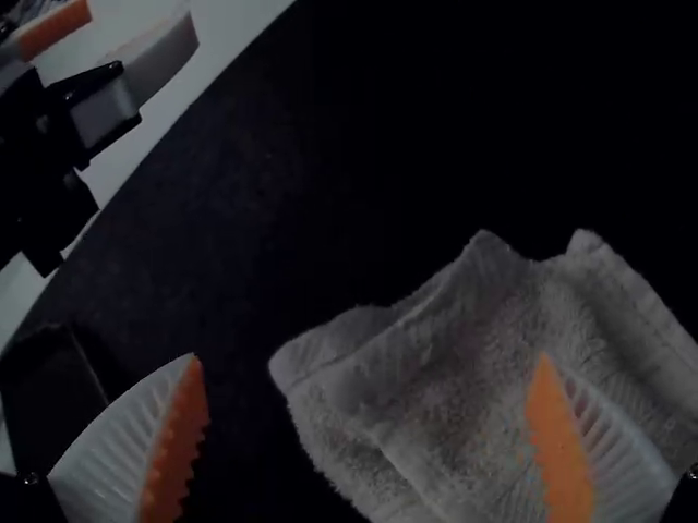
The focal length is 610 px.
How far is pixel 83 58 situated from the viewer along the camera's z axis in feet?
1.884

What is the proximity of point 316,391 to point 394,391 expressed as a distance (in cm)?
2.4

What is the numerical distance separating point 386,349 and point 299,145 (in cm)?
18.3

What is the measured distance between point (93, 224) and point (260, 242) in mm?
182

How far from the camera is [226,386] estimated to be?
11.18 inches

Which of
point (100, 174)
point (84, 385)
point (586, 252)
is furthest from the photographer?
point (100, 174)

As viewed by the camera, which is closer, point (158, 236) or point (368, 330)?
point (368, 330)

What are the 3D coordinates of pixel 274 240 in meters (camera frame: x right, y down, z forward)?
(-0.042, -0.016, 0.304)

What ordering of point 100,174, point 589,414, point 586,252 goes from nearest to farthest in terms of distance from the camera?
point 589,414 → point 586,252 → point 100,174

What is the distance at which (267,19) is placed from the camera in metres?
0.411

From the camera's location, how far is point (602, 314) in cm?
18.8

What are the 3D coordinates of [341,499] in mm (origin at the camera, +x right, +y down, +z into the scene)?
(-6, 92, 229)

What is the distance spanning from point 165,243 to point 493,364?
0.798 ft

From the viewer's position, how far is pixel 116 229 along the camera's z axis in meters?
0.390

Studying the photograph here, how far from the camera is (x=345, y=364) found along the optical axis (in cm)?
17.0

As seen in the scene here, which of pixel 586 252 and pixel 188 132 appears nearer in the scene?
pixel 586 252

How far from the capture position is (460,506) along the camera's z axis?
6.06 inches

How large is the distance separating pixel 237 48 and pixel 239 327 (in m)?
0.223

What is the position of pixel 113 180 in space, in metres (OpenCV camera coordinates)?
(-0.184, -0.070, 0.419)

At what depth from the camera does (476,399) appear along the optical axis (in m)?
0.168

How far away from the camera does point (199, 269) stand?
0.326 m

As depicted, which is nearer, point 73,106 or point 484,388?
point 73,106

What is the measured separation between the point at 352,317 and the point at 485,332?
0.040 m
